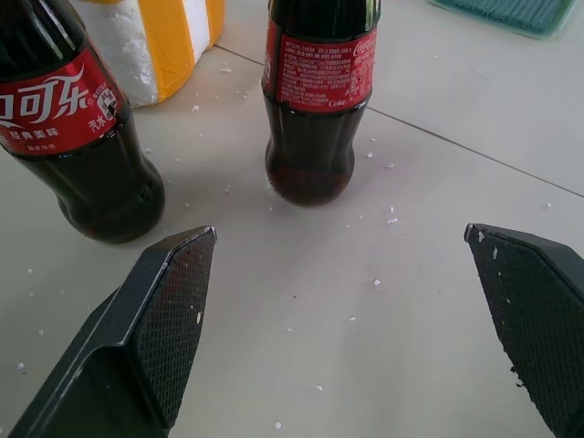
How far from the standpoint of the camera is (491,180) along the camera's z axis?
277 mm

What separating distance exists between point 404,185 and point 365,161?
35 mm

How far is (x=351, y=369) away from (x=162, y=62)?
0.806 feet

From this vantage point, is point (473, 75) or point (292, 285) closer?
point (292, 285)

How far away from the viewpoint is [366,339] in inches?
7.86

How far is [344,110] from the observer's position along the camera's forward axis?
179mm

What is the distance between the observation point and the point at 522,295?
0.077m

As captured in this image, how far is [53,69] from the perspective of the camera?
0.436 ft

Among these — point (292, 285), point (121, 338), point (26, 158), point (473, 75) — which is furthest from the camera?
point (473, 75)

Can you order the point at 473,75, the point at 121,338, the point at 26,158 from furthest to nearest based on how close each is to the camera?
the point at 473,75
the point at 26,158
the point at 121,338

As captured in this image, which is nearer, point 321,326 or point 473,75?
point 321,326

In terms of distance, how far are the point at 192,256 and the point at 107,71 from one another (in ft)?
0.390

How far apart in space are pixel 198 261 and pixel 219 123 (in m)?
0.223

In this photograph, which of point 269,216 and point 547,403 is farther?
point 269,216

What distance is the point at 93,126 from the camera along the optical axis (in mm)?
155

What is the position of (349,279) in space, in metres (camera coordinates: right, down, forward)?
(0.038, 0.038, 0.220)

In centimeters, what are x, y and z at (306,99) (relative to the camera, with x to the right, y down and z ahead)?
(0.9, -5.7, 17.1)

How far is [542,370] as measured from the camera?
70mm

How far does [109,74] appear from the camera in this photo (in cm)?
16.1

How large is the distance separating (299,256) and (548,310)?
0.538 ft

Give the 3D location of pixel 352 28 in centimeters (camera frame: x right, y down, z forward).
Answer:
(2.7, -8.0, 15.1)

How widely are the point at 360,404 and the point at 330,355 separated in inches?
1.10

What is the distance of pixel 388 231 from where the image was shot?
24.1 centimetres
